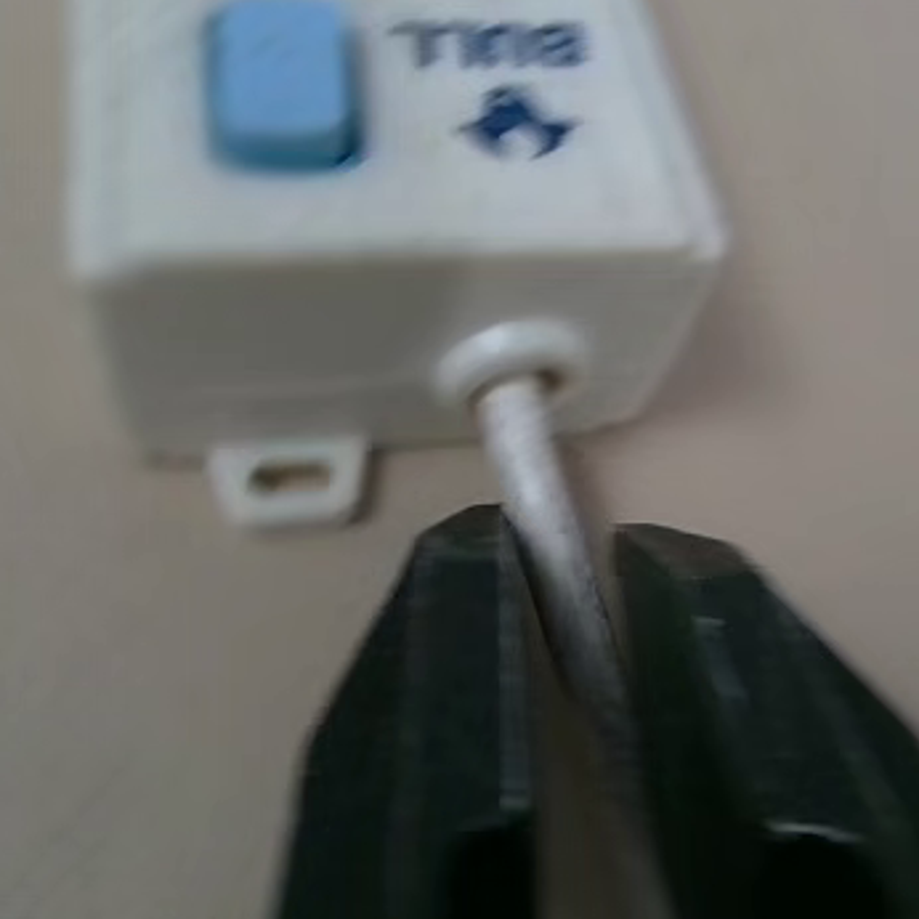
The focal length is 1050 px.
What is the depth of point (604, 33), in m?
0.108
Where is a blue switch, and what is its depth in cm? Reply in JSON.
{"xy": [282, 78], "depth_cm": 9.2}
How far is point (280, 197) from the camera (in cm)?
9.0
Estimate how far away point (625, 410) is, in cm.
11.5
